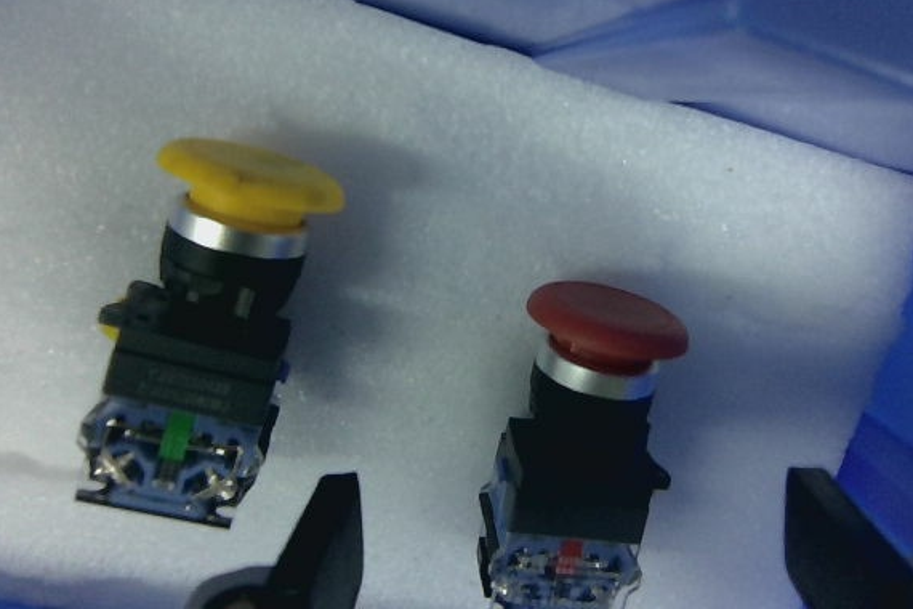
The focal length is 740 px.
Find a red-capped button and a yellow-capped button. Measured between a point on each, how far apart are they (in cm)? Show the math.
Red-capped button: pixel (607, 329), depth ≈ 16.7 cm
Yellow-capped button: pixel (244, 185), depth ≈ 14.8 cm
Gap across the image ≈ 8.1 cm
Depth gap = 16.7 − 14.8 = 1.9 cm
Total distance = √(gap across the image² + depth gap²) = √(8.1² + 1.9²) = 8.3 cm
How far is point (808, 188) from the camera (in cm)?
19.6
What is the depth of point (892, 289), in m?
0.21
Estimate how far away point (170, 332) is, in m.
0.15
